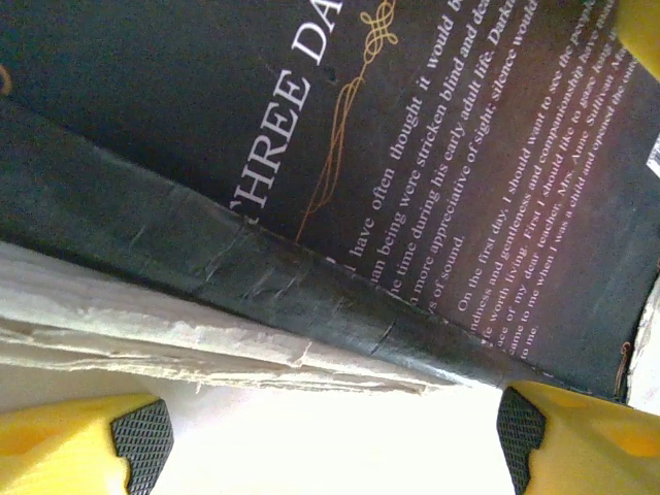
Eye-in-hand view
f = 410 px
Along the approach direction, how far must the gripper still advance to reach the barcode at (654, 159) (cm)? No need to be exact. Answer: 5 centimetres in the pointing direction.
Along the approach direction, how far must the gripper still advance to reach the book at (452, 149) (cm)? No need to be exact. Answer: 2 centimetres in the pointing direction.
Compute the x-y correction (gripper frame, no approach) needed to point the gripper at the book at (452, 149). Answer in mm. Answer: To line the gripper up with the book at (452, 149) in its own frame, it should move 28 millimetres to the right and 53 millimetres up.
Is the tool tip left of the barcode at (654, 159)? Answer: Yes.
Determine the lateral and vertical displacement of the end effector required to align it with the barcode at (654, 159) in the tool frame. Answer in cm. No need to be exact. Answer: Move 10 centimetres to the right and 4 centimetres up.
